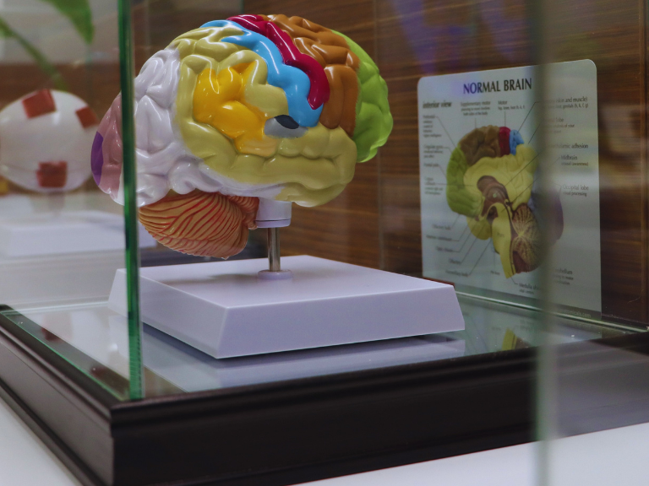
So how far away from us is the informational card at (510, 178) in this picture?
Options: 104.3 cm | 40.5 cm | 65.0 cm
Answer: 104.3 cm
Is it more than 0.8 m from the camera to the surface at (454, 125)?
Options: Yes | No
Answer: Yes
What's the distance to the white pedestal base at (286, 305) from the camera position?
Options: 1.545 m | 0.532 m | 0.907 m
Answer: 0.907 m
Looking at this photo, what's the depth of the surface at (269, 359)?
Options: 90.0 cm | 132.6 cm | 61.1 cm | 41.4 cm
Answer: 90.0 cm
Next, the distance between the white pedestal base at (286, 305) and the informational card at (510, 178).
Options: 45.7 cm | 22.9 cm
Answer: 22.9 cm
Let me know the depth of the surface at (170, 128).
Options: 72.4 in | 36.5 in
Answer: 36.5 in
